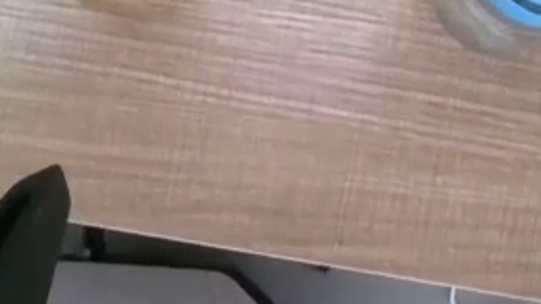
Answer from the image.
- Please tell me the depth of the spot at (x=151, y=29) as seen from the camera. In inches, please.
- 10.0 inches.
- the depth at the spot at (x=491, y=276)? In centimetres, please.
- 24.3 centimetres.
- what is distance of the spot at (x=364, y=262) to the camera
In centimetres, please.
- 24.5 centimetres.
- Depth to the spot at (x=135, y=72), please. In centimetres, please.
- 25.3 centimetres.
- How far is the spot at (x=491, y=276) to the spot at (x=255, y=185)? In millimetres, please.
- 99 millimetres.
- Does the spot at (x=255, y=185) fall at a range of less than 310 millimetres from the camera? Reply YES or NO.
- YES.
